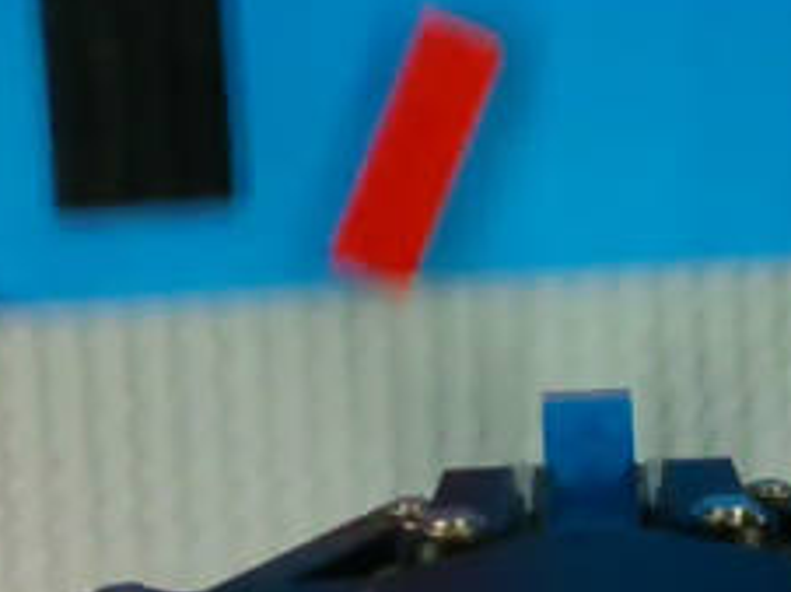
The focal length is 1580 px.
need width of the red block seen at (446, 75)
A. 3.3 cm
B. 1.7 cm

B

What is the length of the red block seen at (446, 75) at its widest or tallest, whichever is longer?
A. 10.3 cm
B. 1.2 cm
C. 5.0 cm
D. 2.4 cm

C

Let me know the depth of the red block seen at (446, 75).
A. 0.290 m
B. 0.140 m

A

